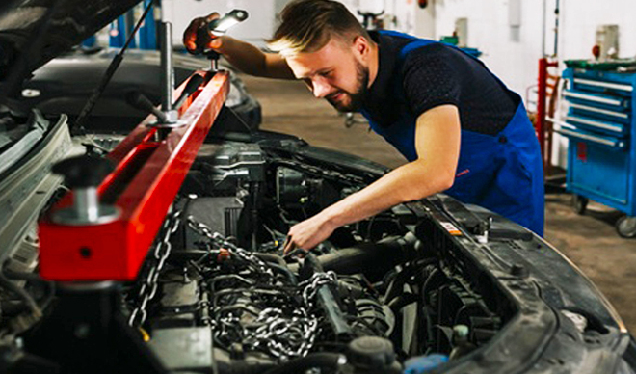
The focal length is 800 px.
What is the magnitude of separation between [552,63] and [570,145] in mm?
839

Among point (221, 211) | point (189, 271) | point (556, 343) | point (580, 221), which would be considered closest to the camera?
point (556, 343)

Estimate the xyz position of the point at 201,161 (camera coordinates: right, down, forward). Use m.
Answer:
(-0.36, -0.08, 2.48)

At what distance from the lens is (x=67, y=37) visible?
2.18 metres

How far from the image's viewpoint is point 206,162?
247cm

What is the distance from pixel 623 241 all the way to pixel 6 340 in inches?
166

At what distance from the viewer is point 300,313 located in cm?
178

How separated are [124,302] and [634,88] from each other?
3863 millimetres

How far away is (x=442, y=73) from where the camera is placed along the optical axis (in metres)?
2.26

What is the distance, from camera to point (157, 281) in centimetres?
174

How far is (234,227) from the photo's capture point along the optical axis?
87.4 inches

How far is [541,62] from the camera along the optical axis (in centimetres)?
584

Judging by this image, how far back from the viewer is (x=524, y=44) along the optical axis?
7046 mm

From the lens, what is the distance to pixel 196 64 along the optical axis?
6.08m

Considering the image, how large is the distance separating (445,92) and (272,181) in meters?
0.93

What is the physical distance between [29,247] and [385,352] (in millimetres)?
835

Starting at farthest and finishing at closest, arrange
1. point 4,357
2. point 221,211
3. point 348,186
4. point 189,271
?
point 348,186 > point 221,211 > point 189,271 > point 4,357

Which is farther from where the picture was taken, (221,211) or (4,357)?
(221,211)

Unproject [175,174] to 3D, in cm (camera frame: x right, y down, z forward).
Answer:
(-27, -2, 153)

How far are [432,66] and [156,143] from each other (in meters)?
0.94

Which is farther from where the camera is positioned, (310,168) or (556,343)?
(310,168)

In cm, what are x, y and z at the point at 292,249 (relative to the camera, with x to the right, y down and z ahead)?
(-6, 16, 202)
